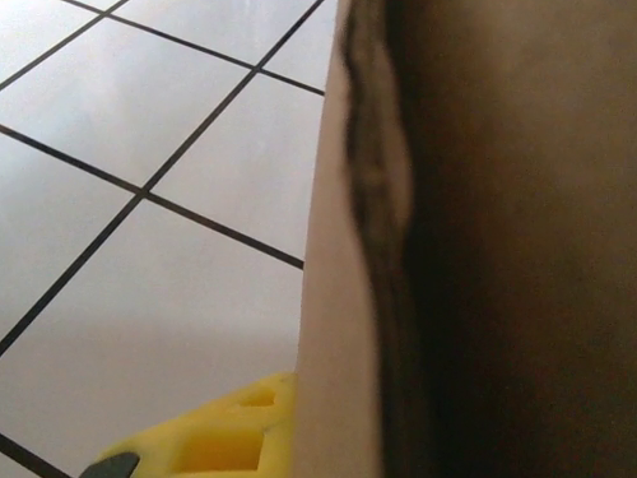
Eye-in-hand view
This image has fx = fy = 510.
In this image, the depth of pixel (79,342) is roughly 17 cm.
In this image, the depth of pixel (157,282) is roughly 18 cm.
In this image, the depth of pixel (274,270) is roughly 19 cm.
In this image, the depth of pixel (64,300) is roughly 18 cm.
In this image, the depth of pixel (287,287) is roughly 19 cm.
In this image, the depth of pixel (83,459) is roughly 15 cm.
